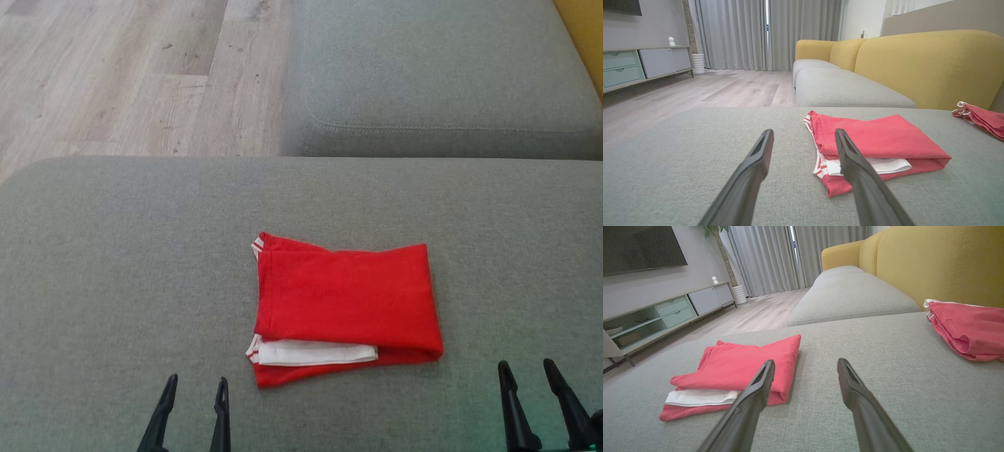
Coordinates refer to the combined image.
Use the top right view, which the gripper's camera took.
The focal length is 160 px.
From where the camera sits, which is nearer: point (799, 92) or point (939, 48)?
point (939, 48)

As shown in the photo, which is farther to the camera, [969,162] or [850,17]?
[850,17]

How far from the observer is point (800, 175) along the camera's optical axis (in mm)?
228

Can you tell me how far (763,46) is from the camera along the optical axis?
349.6 centimetres

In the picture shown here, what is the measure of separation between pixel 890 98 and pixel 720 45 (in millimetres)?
3757

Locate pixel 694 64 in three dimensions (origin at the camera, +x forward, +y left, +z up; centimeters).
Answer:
(273.3, 190.6, 85.4)

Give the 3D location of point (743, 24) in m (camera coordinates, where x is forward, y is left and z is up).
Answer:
(3.321, 1.254, 1.856)

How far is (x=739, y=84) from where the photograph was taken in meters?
2.338

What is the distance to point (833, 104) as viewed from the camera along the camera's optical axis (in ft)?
2.259

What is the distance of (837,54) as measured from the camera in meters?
2.302

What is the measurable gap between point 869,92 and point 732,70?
345.0cm

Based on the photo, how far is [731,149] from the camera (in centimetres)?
27.2

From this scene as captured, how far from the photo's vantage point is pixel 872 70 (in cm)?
128.2

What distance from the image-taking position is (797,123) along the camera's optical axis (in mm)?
370

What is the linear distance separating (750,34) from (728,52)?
2.076 feet

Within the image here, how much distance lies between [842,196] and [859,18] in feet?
8.959
